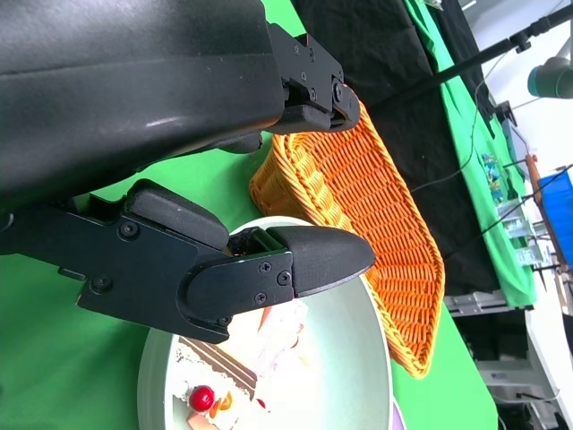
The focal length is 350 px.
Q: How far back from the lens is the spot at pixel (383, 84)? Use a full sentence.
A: The spot at pixel (383, 84) has a depth from the camera of 32.5 inches.
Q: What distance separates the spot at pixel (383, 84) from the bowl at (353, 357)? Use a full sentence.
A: The 3D distance between the spot at pixel (383, 84) and the bowl at (353, 357) comes to 27.3 inches.
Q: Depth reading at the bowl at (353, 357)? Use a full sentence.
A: The range from the camera to the bowl at (353, 357) is 12.3 inches.
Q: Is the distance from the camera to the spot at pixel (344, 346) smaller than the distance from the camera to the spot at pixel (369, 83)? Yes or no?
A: yes
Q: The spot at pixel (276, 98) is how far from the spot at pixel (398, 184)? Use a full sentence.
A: The segment joining the spot at pixel (398, 184) and the spot at pixel (276, 98) has a length of 15.4 inches.
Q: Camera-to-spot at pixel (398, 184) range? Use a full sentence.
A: Measured from the camera, the spot at pixel (398, 184) is 17.4 inches away.
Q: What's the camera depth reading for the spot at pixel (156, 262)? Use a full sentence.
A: In this image, the depth of the spot at pixel (156, 262) is roughly 2.9 inches.
